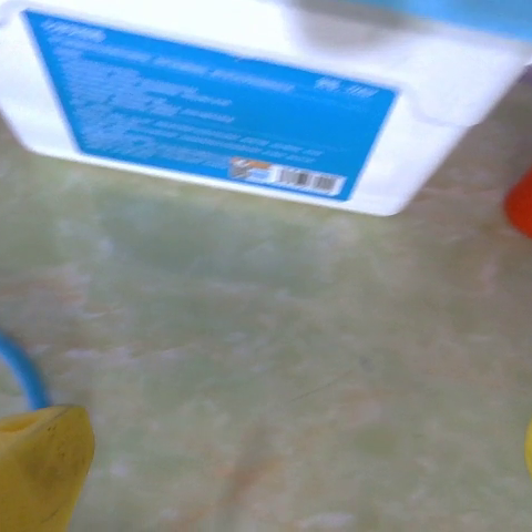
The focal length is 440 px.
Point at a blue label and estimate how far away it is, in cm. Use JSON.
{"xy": [149, 100], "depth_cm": 23.6}
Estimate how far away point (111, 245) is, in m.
0.275
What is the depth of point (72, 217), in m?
0.280
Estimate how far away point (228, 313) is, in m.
0.268
